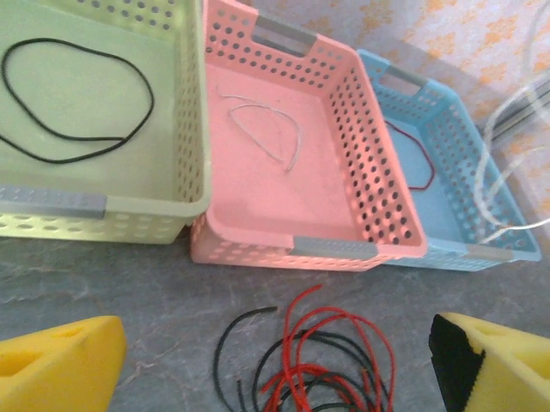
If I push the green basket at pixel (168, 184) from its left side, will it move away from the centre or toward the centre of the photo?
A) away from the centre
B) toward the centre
B

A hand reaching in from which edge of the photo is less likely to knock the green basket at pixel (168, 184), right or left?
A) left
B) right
B

